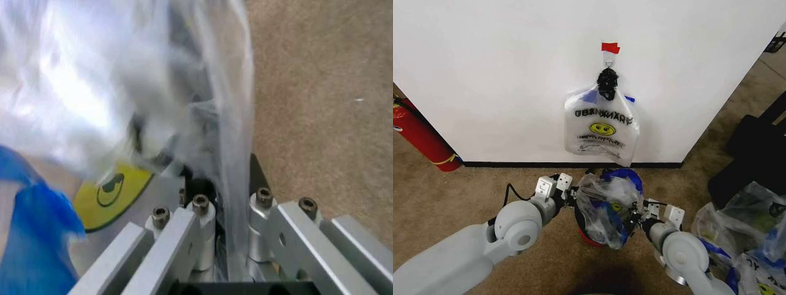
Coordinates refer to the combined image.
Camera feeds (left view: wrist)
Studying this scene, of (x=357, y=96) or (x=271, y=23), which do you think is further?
(x=271, y=23)

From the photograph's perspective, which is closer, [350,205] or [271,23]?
[350,205]

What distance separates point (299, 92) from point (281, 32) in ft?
0.316

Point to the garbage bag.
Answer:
(233, 123)

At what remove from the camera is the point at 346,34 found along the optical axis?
0.322 m

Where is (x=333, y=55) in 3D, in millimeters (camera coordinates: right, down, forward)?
(230, -116, 326)

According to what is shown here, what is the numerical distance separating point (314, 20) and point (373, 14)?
0.266 ft

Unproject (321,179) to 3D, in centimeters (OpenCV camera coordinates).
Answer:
(19.3, 3.4, 30.2)

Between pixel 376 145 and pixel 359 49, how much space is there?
0.118m

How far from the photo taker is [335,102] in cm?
31.2

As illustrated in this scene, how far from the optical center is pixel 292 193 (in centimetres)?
31.4

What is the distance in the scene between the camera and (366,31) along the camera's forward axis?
12.25 inches

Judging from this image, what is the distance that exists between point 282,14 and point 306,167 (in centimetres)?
22.0

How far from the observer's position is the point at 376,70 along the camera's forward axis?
297 millimetres

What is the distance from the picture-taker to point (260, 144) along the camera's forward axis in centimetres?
35.2

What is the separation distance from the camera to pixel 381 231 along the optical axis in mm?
262

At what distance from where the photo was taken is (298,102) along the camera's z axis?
1.101 ft
